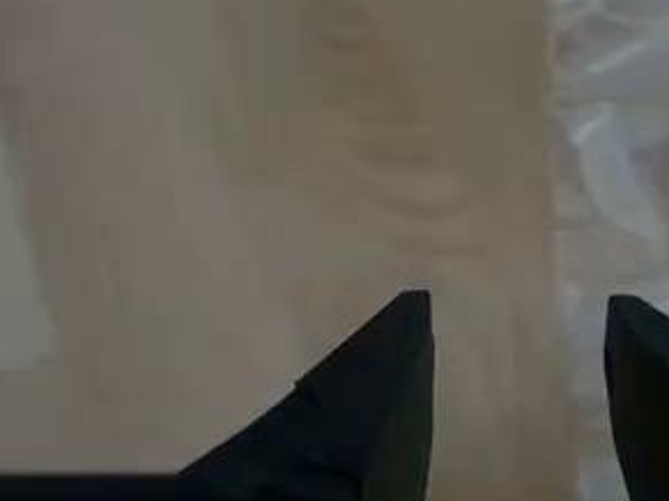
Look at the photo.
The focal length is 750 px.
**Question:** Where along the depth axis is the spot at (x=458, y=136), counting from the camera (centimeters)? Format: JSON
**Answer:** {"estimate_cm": 16.7}

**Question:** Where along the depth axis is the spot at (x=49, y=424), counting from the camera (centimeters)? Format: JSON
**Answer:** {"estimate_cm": 15.2}

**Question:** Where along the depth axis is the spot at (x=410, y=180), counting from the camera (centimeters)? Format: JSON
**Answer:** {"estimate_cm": 16.4}

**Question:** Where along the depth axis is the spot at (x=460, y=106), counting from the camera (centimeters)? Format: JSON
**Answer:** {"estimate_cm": 17.0}

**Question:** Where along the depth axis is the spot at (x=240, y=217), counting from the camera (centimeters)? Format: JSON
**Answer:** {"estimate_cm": 16.4}

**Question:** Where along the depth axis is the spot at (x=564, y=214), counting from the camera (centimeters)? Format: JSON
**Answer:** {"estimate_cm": 15.9}

